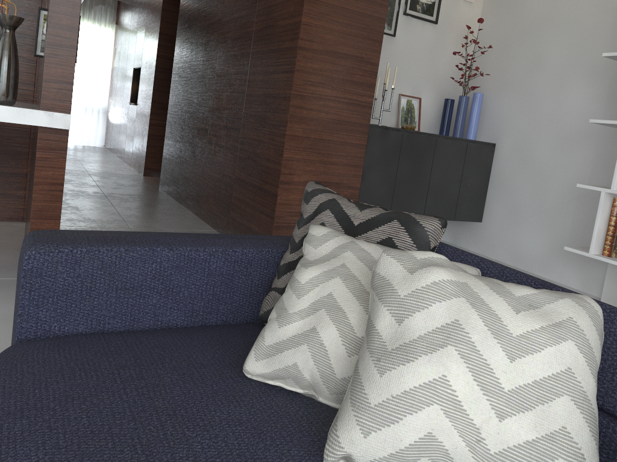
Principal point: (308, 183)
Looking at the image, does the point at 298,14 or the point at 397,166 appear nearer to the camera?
the point at 298,14

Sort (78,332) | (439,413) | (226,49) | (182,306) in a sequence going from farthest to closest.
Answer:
(226,49)
(182,306)
(78,332)
(439,413)

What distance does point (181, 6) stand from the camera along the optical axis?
5270mm

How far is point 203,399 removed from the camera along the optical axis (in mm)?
965

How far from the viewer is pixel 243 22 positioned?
3.72 m

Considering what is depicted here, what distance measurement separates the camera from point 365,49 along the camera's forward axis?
3.14m

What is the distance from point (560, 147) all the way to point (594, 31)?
73 cm

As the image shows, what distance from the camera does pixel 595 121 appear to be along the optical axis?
288cm

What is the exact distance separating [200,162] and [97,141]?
219 inches

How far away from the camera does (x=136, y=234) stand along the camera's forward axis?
137cm

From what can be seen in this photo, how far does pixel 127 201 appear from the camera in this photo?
4.54 metres

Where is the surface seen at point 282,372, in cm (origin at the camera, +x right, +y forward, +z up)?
(-5, 102, -36)

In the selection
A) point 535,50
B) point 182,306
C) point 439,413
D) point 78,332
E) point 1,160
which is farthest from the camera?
point 535,50

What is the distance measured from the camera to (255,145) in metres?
3.36

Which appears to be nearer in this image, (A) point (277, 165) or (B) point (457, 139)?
(A) point (277, 165)

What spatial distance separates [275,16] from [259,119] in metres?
0.63

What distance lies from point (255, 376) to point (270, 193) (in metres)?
2.10

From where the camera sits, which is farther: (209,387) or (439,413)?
(209,387)

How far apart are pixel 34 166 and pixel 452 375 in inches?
77.6

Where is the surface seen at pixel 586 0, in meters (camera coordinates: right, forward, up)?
(1.73, 3.32, 1.14)

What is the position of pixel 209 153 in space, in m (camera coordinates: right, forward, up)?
(-0.77, 4.14, 0.24)

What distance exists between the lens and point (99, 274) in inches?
48.8

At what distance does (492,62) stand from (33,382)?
3730 millimetres
